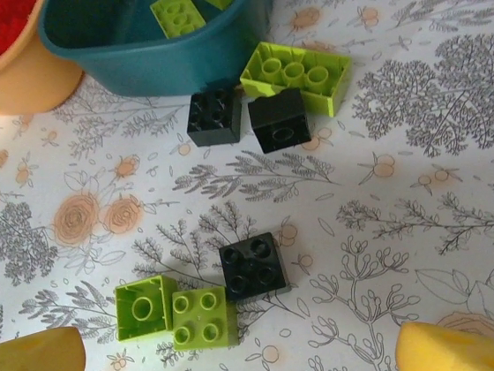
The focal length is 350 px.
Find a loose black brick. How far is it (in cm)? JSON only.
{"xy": [253, 265], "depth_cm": 18.6}
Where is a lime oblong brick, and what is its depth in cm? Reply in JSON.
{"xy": [295, 78], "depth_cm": 21.4}
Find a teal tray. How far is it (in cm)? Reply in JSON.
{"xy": [128, 62], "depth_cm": 21.9}
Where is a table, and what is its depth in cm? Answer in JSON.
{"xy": [410, 177], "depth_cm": 19.6}
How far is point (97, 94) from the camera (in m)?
0.296
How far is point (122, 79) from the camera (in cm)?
24.5
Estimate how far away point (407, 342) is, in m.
0.089
